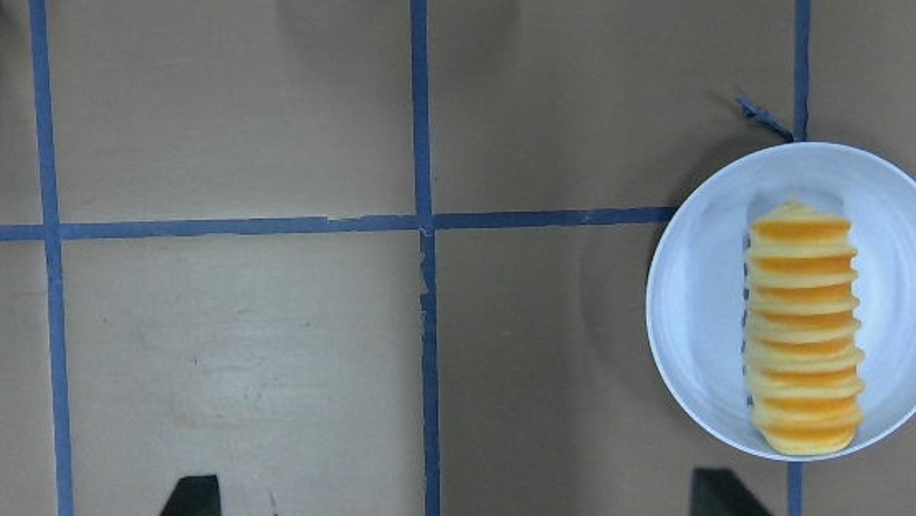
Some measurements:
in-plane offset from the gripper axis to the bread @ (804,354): right: 23.0 cm / down: 6.0 cm
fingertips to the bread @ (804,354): 37.6 cm
